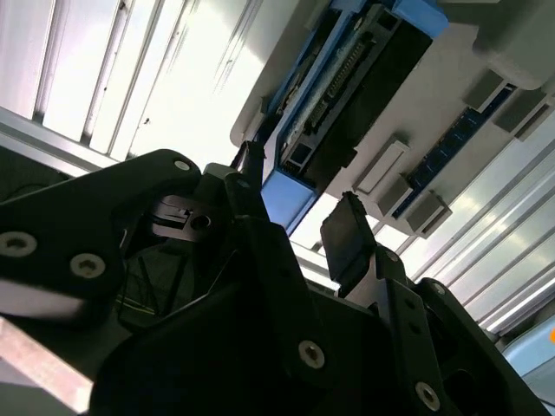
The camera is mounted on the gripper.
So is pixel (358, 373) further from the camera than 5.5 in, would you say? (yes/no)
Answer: no
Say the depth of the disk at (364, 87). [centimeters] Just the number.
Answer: 12.3
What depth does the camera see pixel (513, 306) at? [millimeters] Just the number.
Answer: 402
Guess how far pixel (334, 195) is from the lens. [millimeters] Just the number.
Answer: 318
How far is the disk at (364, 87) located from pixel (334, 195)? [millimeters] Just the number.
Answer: 199
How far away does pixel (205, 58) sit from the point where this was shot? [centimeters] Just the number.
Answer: 26.1
